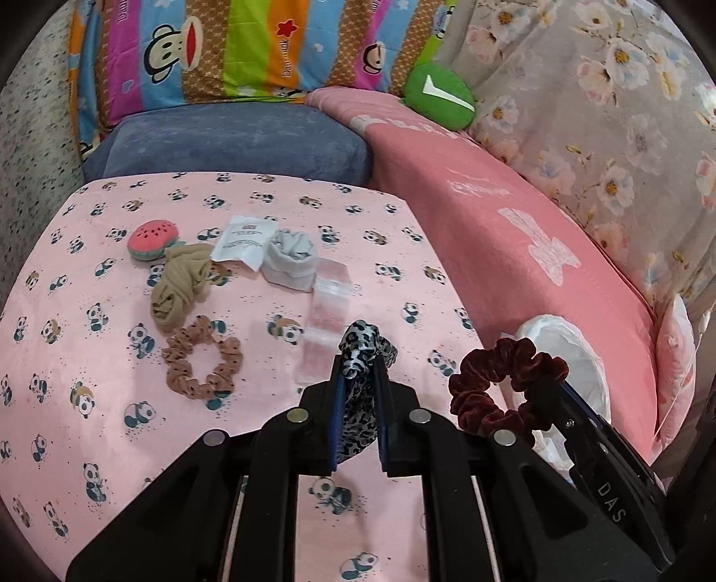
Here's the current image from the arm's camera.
Work out how far the brown dotted scrunchie @ <201, 362> is from the camera's viewpoint.
Answer: It's 21.2 cm away.
The pink blanket @ <514, 250> is how far from the camera?
Answer: Close to 46.0 cm.
closer one? the blue cushion @ <232, 143> / the watermelon plush @ <150, 242>
Answer: The watermelon plush, it seems.
What's the z-distance of pixel <418, 430> from the camera?
Answer: The depth is 7.0 cm.
Please tell me the depth of pixel <264, 222> as seen from the camera.
Answer: The camera is 34.1 cm from pixel <264, 222>.
Please report the distance between the lens and the leopard-print scrunchie @ <364, 353>.
Answer: The depth is 10.9 cm.
Which is nearest the camera out of pixel <297, 338> and pixel <358, 284>?
Answer: Pixel <297, 338> is in front.
